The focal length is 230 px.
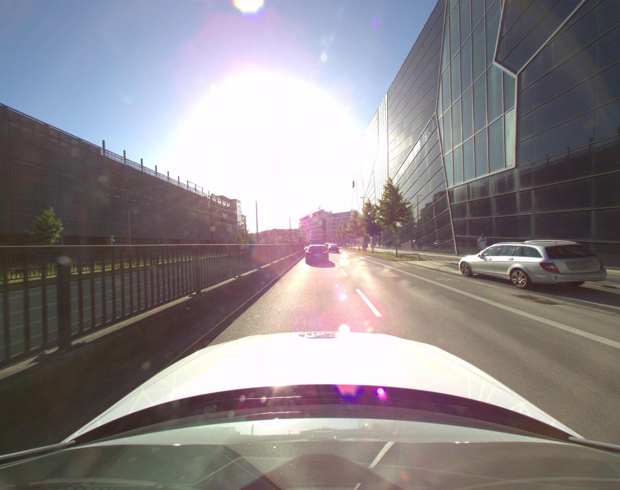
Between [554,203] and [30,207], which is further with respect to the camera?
[30,207]

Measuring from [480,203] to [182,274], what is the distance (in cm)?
1891

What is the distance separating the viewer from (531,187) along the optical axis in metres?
12.5

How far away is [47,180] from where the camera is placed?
1553 inches

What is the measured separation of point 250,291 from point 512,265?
8.45m

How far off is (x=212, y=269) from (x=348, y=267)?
899 cm

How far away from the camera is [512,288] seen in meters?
7.22

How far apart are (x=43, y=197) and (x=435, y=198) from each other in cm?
5925

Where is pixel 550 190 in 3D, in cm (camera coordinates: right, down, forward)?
(1166, -261, 1143)

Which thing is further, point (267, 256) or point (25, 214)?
point (25, 214)

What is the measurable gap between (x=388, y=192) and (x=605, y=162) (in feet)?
42.7

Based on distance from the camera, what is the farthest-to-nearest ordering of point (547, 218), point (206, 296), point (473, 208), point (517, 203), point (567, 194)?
point (473, 208) → point (517, 203) → point (547, 218) → point (567, 194) → point (206, 296)

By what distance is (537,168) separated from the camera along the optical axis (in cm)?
1210

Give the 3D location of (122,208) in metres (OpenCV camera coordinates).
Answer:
(-45.26, -8.22, 54.83)

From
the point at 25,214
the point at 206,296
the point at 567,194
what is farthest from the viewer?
the point at 25,214

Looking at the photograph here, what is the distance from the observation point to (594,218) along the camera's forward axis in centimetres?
963

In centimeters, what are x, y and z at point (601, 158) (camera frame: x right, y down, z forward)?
(1158, -340, 936)

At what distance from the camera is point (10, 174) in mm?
34561

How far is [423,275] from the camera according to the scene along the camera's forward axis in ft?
32.3

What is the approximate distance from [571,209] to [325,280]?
11742mm

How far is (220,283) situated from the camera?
18.1 feet

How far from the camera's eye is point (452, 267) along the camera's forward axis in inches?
482
